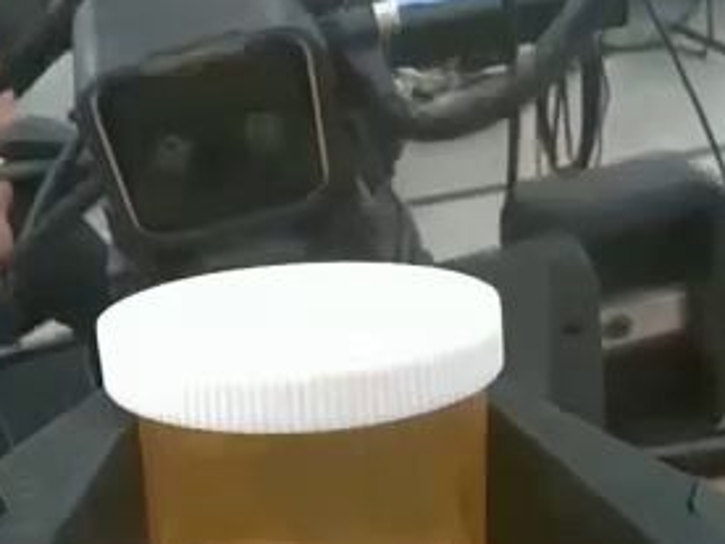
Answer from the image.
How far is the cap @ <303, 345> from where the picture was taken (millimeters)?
I'd say 81 mm.
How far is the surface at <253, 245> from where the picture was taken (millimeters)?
I'd say 179 mm.
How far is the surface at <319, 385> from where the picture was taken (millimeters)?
I'd say 76 mm.
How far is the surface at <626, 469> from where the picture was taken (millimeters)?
I'd say 80 mm.
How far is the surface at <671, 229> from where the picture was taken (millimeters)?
I'd say 182 mm.
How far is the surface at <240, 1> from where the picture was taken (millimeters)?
I'd say 169 mm.
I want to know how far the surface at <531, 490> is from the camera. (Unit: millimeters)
I'd estimate 87 mm.
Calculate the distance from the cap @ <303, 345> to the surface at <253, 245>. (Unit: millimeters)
Approximately 101 mm.
